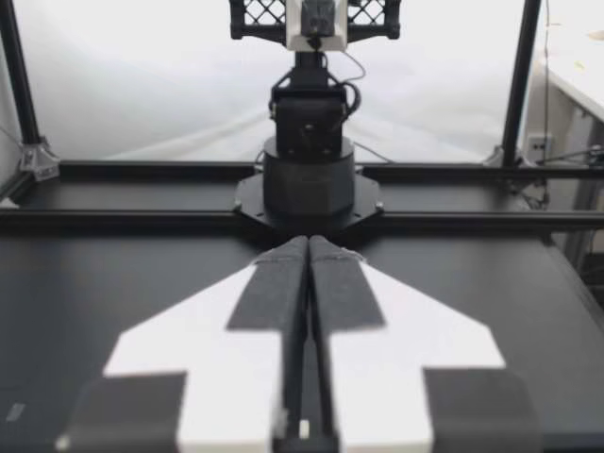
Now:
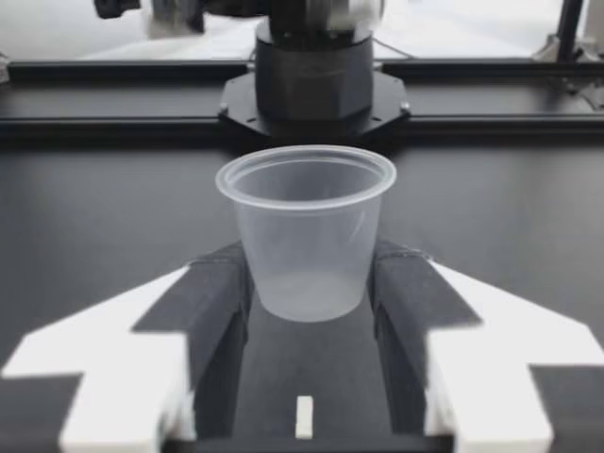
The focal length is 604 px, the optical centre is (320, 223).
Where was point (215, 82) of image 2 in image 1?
[229, 180]
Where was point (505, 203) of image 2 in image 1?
[454, 282]
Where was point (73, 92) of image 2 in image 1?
[112, 187]
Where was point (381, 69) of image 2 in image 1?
[362, 172]
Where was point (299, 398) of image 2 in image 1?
[300, 421]
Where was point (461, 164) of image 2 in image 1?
[422, 252]
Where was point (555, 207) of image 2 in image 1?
[491, 286]
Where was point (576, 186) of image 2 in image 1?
[508, 270]
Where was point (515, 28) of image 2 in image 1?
[472, 137]
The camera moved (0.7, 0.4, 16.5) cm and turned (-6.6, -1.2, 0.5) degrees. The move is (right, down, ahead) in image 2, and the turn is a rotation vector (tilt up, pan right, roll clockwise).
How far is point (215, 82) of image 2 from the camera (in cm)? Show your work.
Same point in image 1: (229, 180)
Lens distortion: small
With the camera's turn undone = (229, 180) rotated by (6.6, 1.2, -0.5) degrees = (240, 110)
Disparity in y = 110 - 82 = 28 px
Pixels from centre = 110 - 223 = -113 px
Depth = (focal length * move down - pixels from centre * move ahead) / disparity = (604 * 0.4 - (-113) * 16.5) / 28 = (241.6 - (-1864.5)) / 28 = 2106.1 / 28 = 75.2 cm
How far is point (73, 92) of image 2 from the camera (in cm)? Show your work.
Same point in image 1: (112, 187)
Lens distortion: small
With the camera's turn undone = (112, 187) rotated by (6.6, 1.2, -0.5) degrees = (123, 119)
Disparity in x = 123 - 73 = 50 px
Pixels from centre = 123 - 320 = -197 px
Depth = (focal length * move right - pixels from centre * move ahead) / disparity = (604 * 0.7 - (-197) * 16.5) / 50 = (422.8 - (-3250.5)) / 50 = 3673.3 / 50 = 73.5 cm
